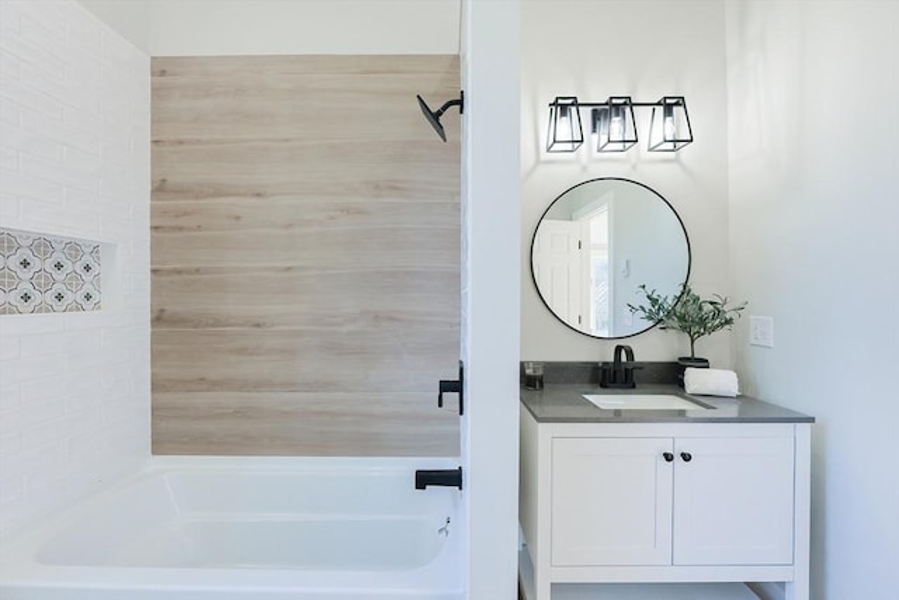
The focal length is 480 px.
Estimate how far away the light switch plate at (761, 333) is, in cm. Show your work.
Edge pixels: (760, 315), (760, 346)
True span: about 12.7 cm
Span in pixels = 346 - 315 = 31 px
Depth = focal length * true span / span in pixels = 480 * 12.7 / 31 = 196.6 cm
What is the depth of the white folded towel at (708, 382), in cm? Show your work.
Edge pixels: (683, 380), (739, 383)
True span: about 22.3 cm
Span in pixels = sqrt((739 - 683)^2 + (383 - 380)^2) = 56 px
Depth = focal length * true span / span in pixels = 480 * 22.3 / 56 = 191.1 cm
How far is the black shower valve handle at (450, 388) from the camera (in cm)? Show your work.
Edge pixels: (460, 360), (460, 415)
True span: about 16.9 cm
Span in pixels = 415 - 360 = 55 px
Depth = focal length * true span / span in pixels = 480 * 16.9 / 55 = 147.5 cm
